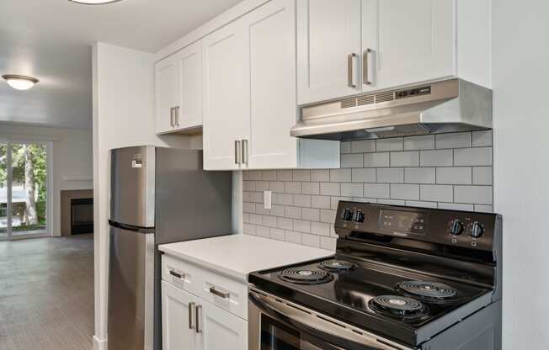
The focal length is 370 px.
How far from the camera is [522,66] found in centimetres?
136

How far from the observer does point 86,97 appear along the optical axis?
503 centimetres

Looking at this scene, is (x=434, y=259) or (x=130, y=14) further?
(x=130, y=14)

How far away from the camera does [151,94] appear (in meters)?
3.09

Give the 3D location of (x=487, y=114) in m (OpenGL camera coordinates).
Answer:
(0.80, 0.23, -1.41)

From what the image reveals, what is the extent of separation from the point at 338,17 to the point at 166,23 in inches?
54.9

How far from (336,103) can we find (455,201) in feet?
2.10

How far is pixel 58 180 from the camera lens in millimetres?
8148

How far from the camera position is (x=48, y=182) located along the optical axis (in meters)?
8.07

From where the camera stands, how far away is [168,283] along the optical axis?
7.40ft

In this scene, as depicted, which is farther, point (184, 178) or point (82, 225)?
point (82, 225)

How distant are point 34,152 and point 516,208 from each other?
894cm

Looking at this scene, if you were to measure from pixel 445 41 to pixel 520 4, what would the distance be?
40 centimetres

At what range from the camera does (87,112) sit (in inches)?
247

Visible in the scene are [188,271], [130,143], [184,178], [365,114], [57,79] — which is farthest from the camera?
[57,79]

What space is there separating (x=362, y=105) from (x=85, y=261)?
5712 millimetres

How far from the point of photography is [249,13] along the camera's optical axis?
209 cm

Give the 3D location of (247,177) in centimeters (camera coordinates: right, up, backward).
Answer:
(-20, -2, -270)

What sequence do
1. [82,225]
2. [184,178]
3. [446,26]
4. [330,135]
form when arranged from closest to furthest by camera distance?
[446,26]
[330,135]
[184,178]
[82,225]

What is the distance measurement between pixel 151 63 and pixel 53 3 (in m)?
0.94

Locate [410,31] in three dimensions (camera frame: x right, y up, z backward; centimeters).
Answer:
(49, 52, -135)

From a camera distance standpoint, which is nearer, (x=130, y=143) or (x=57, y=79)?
(x=130, y=143)

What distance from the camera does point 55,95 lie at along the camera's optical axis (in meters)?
4.90
